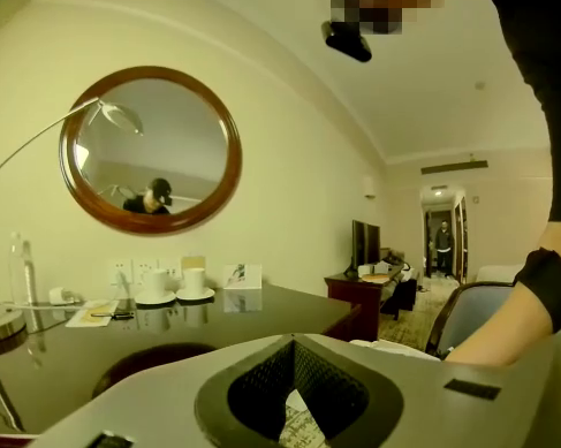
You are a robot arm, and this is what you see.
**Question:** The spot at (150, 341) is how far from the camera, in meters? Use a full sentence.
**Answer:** In camera coordinates, the spot at (150, 341) has a depth of 0.26 metres.

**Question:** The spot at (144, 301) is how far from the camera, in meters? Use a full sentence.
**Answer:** In camera coordinates, the spot at (144, 301) has a depth of 0.45 metres.

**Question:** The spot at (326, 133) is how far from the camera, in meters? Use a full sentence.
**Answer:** In camera coordinates, the spot at (326, 133) has a depth of 1.60 metres.

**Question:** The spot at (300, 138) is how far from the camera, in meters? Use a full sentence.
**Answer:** In camera coordinates, the spot at (300, 138) has a depth of 1.30 metres.

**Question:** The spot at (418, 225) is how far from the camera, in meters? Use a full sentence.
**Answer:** In camera coordinates, the spot at (418, 225) has a depth of 2.97 metres.

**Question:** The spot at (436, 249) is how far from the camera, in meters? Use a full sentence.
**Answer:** In camera coordinates, the spot at (436, 249) has a depth of 3.58 metres.

